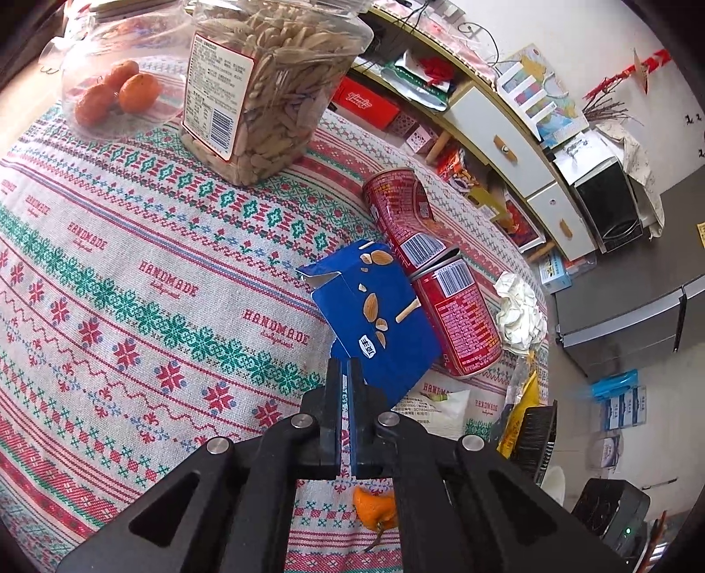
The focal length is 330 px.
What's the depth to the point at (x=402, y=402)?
173 millimeters
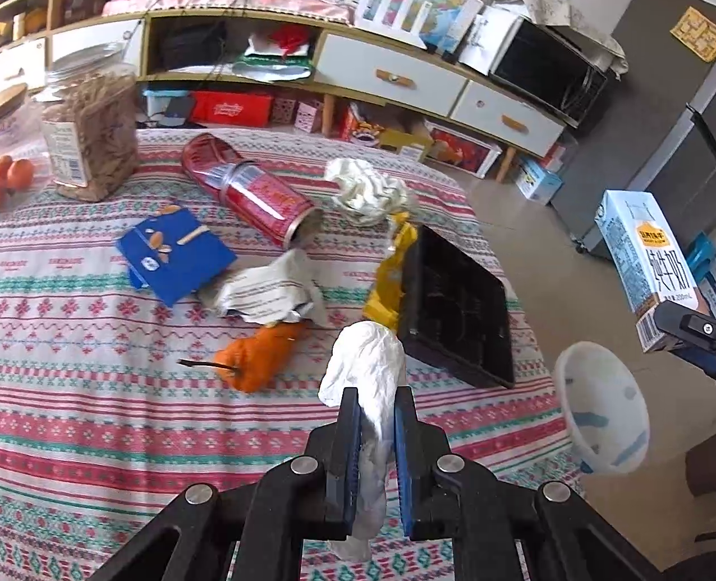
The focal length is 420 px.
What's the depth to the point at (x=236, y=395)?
218 millimeters
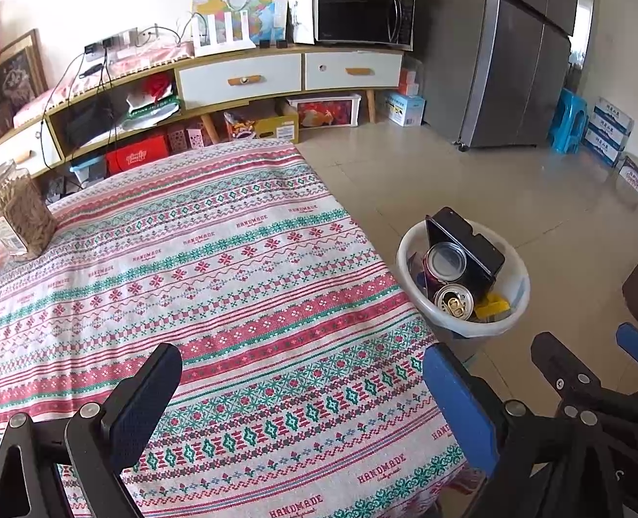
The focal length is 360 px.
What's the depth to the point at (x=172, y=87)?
936 millimeters
